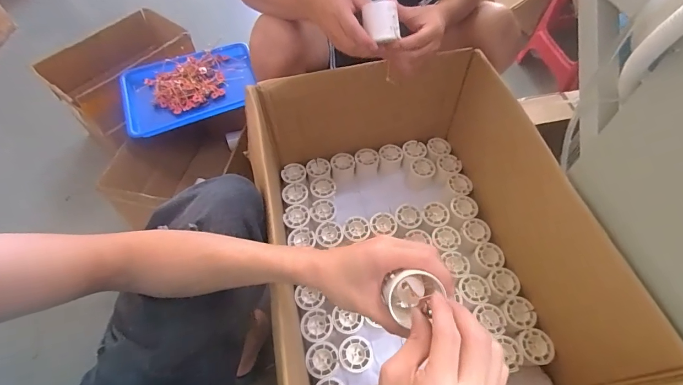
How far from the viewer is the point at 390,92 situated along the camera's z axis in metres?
0.707

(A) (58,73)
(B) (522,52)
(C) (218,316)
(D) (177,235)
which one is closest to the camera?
(D) (177,235)

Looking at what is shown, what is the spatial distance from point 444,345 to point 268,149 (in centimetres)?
58.1

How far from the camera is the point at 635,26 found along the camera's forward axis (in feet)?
1.168

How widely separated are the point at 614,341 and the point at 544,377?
0.410 ft

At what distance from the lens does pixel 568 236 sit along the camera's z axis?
0.682 m

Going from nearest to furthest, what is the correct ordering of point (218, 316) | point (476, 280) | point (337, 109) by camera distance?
point (218, 316) → point (476, 280) → point (337, 109)

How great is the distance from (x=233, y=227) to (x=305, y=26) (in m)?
0.385

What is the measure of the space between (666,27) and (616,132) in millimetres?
140

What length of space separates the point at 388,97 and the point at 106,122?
2.955 ft

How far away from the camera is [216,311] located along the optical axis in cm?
45.6

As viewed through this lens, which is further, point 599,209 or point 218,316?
point 599,209

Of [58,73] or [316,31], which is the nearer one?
[316,31]

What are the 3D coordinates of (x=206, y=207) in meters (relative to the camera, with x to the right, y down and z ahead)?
(-0.170, 0.019, 0.454)

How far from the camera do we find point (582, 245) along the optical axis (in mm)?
662

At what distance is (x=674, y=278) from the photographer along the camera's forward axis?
47.6cm

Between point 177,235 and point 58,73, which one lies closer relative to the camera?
point 177,235

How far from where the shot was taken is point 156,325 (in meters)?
0.433

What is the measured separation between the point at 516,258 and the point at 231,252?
59.8cm

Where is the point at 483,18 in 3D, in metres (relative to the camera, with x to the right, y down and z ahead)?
(0.277, -0.339, 0.700)

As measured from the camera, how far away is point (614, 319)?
602 mm

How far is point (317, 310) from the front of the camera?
63.8 cm

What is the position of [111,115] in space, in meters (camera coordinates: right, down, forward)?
(-0.694, -0.234, 1.085)
